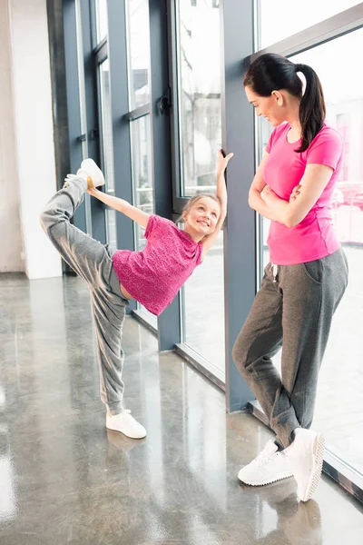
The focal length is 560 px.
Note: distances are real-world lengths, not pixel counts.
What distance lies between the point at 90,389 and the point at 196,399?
2.01 ft

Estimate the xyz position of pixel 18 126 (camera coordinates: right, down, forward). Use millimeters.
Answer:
(-1819, -1627, 6270)

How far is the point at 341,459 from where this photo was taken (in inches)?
85.1

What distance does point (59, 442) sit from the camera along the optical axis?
2.49 meters

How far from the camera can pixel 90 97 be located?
5.67 metres

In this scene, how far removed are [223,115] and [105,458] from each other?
155 cm

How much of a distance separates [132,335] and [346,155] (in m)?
2.42

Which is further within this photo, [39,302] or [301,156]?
[39,302]

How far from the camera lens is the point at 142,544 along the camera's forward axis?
1.77 meters

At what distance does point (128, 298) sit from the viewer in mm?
2443

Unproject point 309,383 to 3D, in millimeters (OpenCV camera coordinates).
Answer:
(433, 375, 1895)

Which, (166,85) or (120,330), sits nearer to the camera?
(120,330)

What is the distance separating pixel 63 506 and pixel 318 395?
1166 mm

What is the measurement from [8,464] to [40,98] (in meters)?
4.94

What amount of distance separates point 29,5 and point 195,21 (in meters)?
3.73

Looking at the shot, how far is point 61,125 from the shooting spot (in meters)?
6.38

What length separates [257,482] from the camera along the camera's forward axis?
2.08m

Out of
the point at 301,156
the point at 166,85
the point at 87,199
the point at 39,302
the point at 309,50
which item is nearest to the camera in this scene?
the point at 301,156

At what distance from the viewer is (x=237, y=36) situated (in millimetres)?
2457

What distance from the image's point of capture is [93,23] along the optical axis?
5500 mm

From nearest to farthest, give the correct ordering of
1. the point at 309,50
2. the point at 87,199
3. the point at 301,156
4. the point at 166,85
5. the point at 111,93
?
1. the point at 301,156
2. the point at 309,50
3. the point at 166,85
4. the point at 111,93
5. the point at 87,199

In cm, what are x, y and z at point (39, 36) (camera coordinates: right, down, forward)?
(-157, -261, 622)

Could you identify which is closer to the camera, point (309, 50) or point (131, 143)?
point (309, 50)
